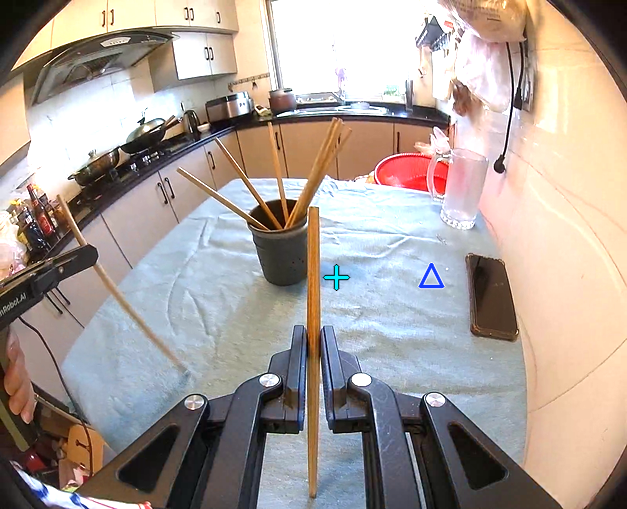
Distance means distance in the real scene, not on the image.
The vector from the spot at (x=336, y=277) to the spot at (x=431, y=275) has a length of 15 cm.
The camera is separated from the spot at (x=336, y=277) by 35 cm.
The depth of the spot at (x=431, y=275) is 33 cm.
